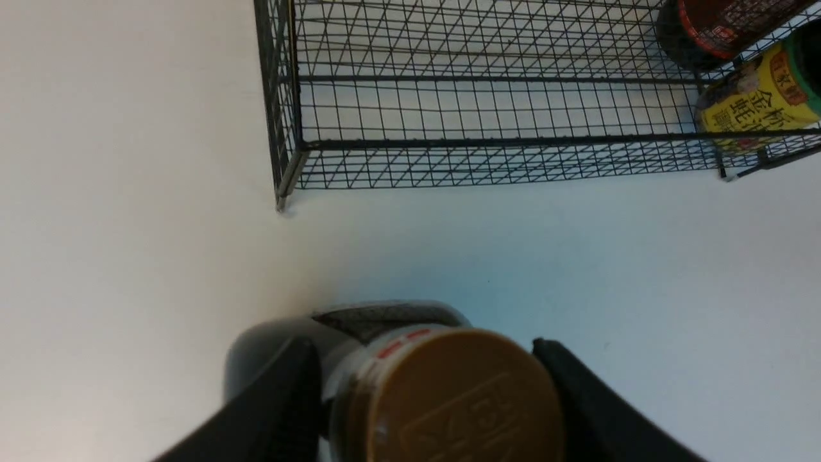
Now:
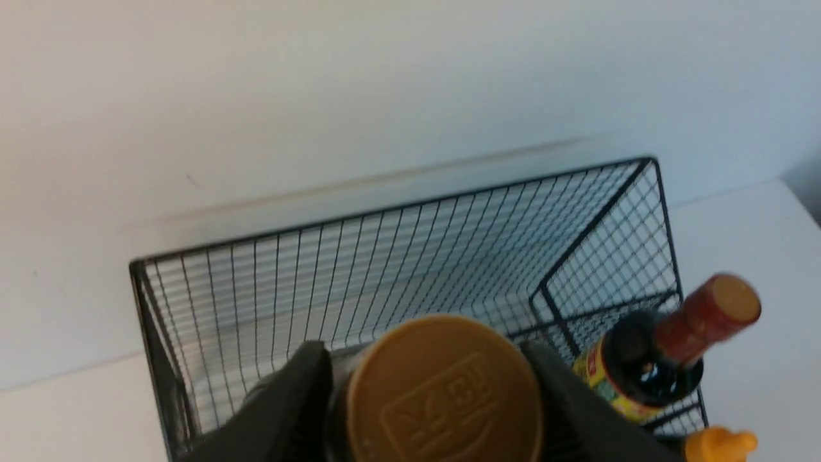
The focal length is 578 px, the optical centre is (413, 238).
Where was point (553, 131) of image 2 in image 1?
out of view
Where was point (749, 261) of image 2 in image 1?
out of view
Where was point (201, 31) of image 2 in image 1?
out of view
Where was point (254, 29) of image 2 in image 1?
out of view
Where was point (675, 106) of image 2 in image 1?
out of view
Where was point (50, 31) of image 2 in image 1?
out of view
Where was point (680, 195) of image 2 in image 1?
out of view
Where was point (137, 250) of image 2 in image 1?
out of view
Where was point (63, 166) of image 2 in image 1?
out of view
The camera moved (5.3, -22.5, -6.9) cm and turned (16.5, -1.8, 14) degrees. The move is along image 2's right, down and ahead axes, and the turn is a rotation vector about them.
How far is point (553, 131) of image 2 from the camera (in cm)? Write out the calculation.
In image 1: out of view, so can't triangulate
Depth: about 47.7 cm
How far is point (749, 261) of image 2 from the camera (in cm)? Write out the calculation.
In image 1: out of view, so can't triangulate
Depth: about 74.4 cm
